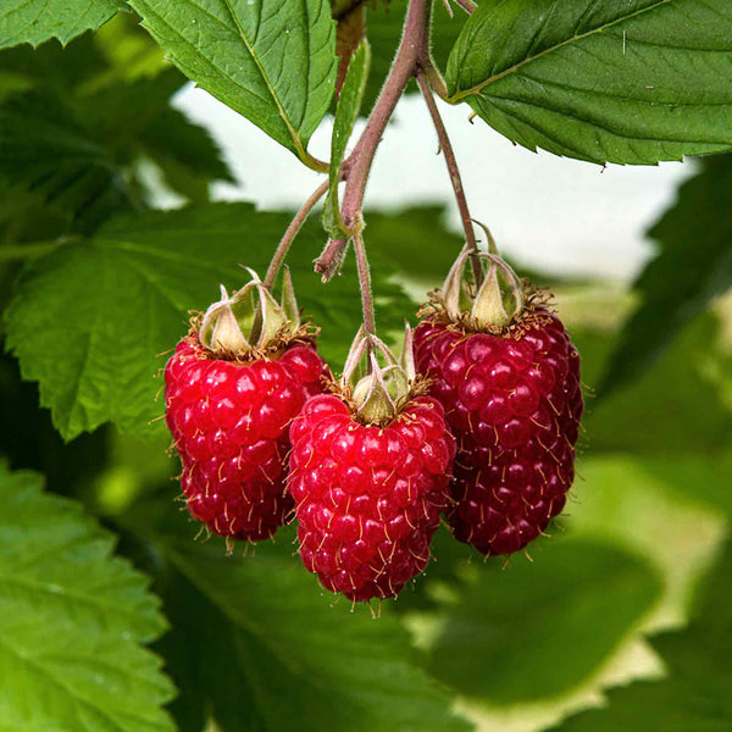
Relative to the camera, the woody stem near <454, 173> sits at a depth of 16.3cm.
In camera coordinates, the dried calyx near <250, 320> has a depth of 17.7cm.
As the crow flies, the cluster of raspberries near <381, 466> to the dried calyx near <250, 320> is 2.4cm.
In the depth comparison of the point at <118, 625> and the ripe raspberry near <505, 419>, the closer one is the ripe raspberry near <505, 419>.
